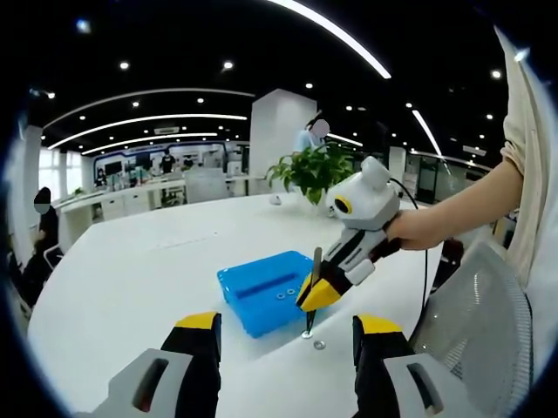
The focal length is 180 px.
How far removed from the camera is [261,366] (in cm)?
17.9

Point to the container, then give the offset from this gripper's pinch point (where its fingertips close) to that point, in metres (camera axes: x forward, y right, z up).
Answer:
(253,314), offset (0.090, -0.048, -0.051)

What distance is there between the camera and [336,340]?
22.2cm

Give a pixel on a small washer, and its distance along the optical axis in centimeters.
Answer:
(320, 346), 21.3 centimeters

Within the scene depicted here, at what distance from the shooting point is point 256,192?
3.341 metres

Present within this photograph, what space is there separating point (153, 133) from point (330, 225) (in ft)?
18.396

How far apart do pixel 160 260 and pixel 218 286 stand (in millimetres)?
206

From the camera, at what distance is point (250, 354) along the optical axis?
194 mm

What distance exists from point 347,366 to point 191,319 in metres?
0.203

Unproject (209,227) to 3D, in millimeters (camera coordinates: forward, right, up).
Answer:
(633, -294, -6)

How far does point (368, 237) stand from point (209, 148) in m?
5.404

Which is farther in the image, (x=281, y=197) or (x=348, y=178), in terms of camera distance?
(x=281, y=197)

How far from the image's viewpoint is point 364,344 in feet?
0.223

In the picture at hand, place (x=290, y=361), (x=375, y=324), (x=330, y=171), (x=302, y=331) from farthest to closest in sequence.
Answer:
(x=330, y=171) > (x=302, y=331) > (x=290, y=361) > (x=375, y=324)

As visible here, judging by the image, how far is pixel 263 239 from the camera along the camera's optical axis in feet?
1.854

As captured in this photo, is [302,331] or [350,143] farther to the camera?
[350,143]

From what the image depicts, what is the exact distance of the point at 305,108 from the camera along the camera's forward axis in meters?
2.936

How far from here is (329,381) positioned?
0.157 m

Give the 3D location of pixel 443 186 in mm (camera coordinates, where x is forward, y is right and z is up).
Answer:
(3616, 4154, 1068)
